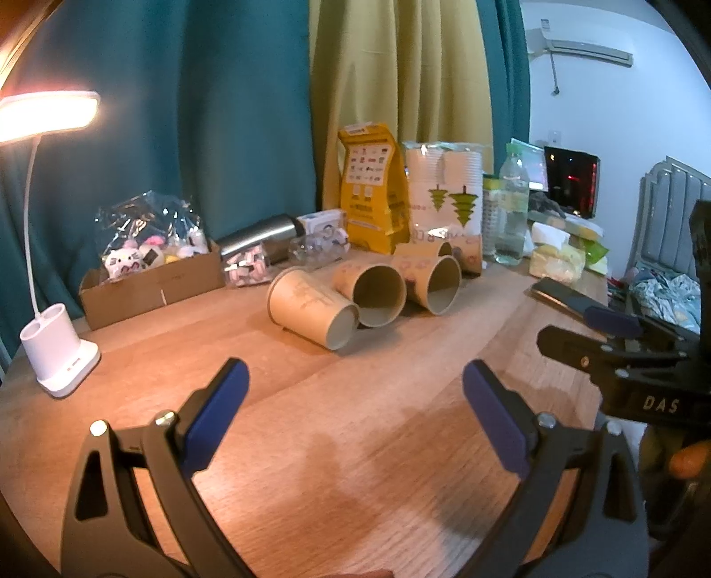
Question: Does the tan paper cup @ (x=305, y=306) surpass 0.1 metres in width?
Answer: no

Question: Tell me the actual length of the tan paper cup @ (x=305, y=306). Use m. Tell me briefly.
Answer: It's 0.101 metres long.

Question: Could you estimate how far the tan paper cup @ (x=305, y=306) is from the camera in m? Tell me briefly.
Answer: I'd estimate 0.266 metres.

